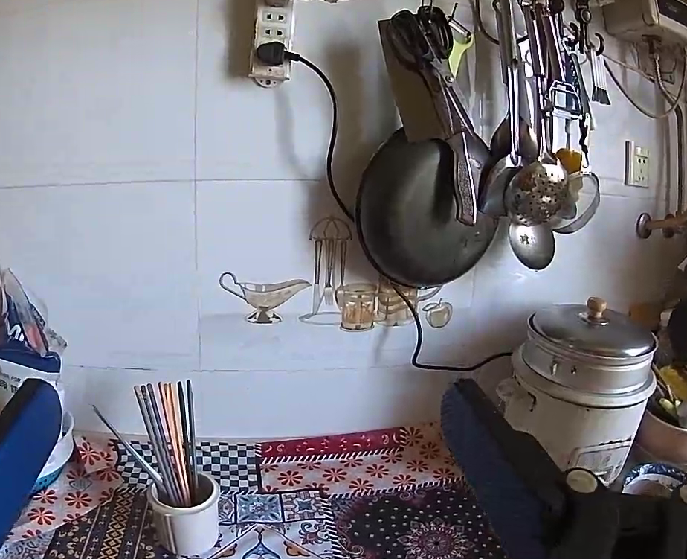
(1) I want the one farther from the camera, pixel (x=132, y=34) or pixel (x=493, y=378).
Solution: Pixel (x=493, y=378)
(2) I want the one farther from the camera, pixel (x=115, y=115) or pixel (x=285, y=350).
Solution: Pixel (x=285, y=350)
(3) Give me the range from the camera to pixel (x=488, y=206). No need to be exact.
Solution: 0.64 meters
